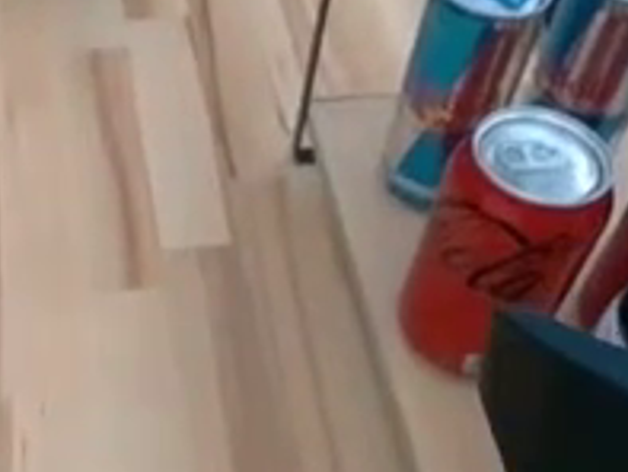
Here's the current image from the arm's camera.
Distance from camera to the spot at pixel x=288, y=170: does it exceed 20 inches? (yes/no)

Yes

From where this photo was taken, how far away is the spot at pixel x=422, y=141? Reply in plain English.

Looks like 21.3 inches.

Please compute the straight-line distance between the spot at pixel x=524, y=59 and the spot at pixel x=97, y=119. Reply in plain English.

The distance is about 10.8 inches.

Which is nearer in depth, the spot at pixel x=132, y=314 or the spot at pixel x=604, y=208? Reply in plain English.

the spot at pixel x=604, y=208

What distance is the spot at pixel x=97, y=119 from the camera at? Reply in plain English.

I'd say 25.6 inches.

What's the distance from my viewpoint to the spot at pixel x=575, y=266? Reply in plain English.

Its depth is about 17.9 inches.

